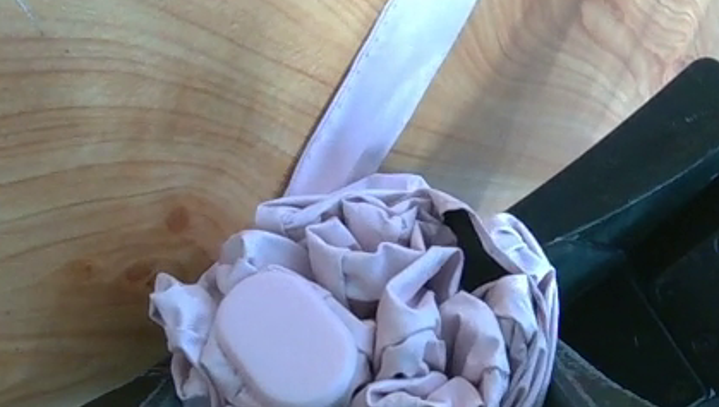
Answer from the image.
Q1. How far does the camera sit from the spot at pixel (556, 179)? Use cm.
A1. About 17.3 cm

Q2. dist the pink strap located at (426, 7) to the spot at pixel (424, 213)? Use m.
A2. About 0.060 m

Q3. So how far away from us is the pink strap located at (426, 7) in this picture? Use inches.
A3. About 6.3 in

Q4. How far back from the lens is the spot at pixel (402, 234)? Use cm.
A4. About 11.4 cm

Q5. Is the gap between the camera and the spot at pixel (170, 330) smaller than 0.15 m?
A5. Yes

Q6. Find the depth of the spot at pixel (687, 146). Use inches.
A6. About 6.4 in

